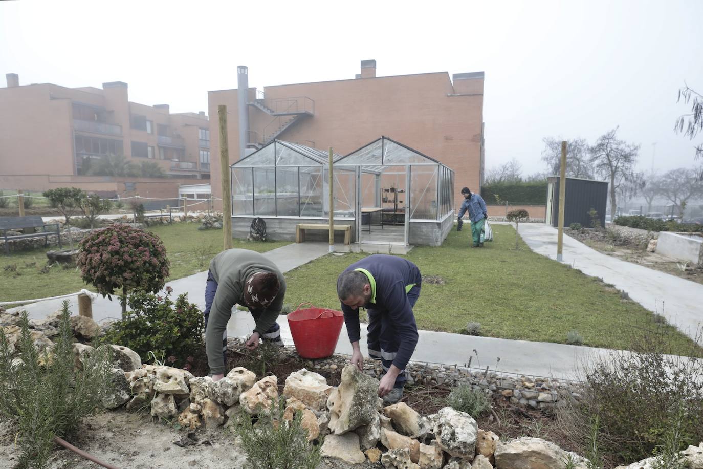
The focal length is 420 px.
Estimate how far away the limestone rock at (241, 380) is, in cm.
288.7
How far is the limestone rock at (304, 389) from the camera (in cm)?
282.4
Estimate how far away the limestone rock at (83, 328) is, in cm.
394.3
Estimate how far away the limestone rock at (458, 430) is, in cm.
233.6
